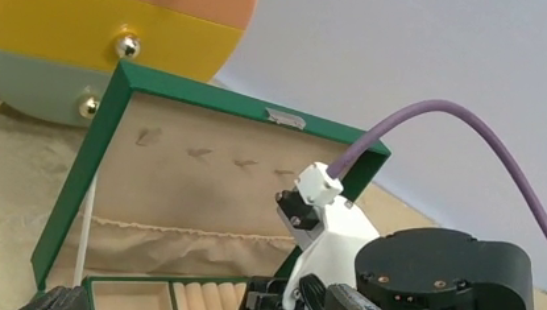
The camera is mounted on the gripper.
* **the point at (326, 248)/the point at (435, 27) farther from lens:** the point at (435, 27)
* **the point at (389, 226) camera distance:** 834 millimeters
* **the point at (297, 85) z distance from camera:** 806 millimeters
* **Euclidean the point at (389, 226)–the point at (302, 58):** 272 millimeters
* **the point at (302, 58) observed depth:** 779 millimeters
* **measured depth of the point at (405, 173):** 901 millimeters
* **the point at (374, 288) to the point at (326, 248) dist:** 81 millimeters
